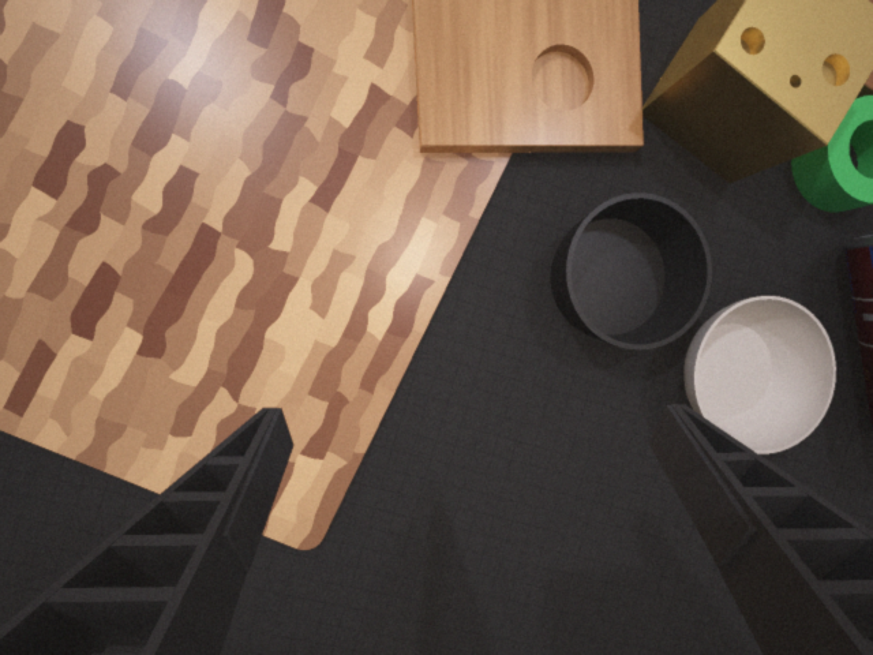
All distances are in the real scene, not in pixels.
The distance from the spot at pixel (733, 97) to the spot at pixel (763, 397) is 160 millimetres.
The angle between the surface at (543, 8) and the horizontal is 0°.
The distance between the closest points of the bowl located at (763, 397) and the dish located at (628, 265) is 8 millimetres.
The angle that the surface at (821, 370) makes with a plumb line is 15°.
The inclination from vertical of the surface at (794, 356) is 39°.
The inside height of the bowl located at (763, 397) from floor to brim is 21 millimetres.
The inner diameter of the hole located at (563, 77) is 34 millimetres.
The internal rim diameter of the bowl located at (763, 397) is 77 millimetres.
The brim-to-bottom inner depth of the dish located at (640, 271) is 25 millimetres.
